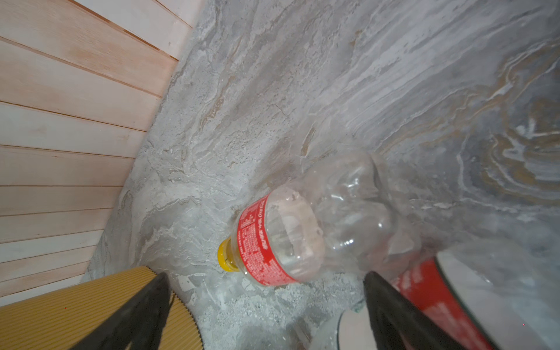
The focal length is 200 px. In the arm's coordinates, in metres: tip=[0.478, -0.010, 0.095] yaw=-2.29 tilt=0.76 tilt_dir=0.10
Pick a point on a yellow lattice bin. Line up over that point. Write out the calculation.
Yellow lattice bin: at (51, 320)
Going straight down, the gripper lands at: (296, 263)
Error right in the picture ≈ -0.239 m
Error up in the picture ≈ -0.087 m
Picture right, in the arm's axes = (cos(yaw), sin(yaw)) = (cos(-2.29), sin(-2.29)) = (-0.659, -0.752)
Picture up, in the arm's axes = (-sin(yaw), cos(yaw)) = (0.752, -0.659)
Move = error right · picture right + error up · picture up = -0.239 · (-0.659, -0.752) + (-0.087) · (0.752, -0.659) = (0.092, 0.237) m
Goal = tip + move = (0.478, -0.010) + (0.092, 0.237) = (0.570, 0.227) m
Distance to move = √(0.092² + 0.237²) = 0.254 m
Lined up to begin with (within 0.02 m)? 0.254 ≥ 0.02, so no
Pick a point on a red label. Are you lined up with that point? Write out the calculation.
Red label: at (261, 264)
Going straight down, the gripper lands at: (296, 263)
Error right in the picture ≈ -0.024 m
Error up in the picture ≈ -0.005 m
Picture right, in the arm's axes = (cos(yaw), sin(yaw)) = (cos(-2.29), sin(-2.29)) = (-0.659, -0.752)
Picture up, in the arm's axes = (-sin(yaw), cos(yaw)) = (0.752, -0.659)
Move = error right · picture right + error up · picture up = -0.024 · (-0.659, -0.752) + (-0.005) · (0.752, -0.659) = (0.012, 0.021) m
Goal = tip + move = (0.478, -0.010) + (0.012, 0.021) = (0.490, 0.011) m
Distance to move = √(0.012² + 0.021²) = 0.024 m
Lined up (within 0.02 m)? 0.024 ≥ 0.02, so no
